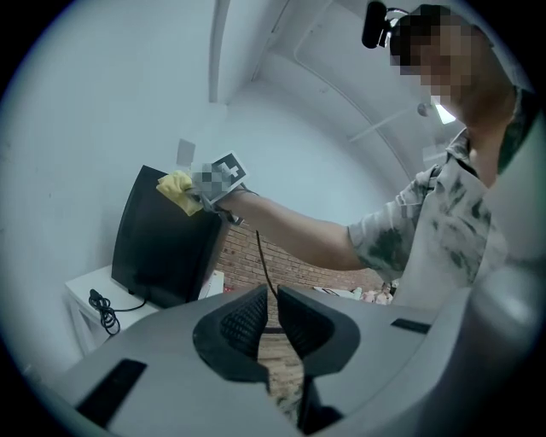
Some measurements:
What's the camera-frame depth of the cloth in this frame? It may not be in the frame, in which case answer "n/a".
1.0 ft, roughly.
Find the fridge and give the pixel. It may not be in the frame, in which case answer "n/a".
n/a
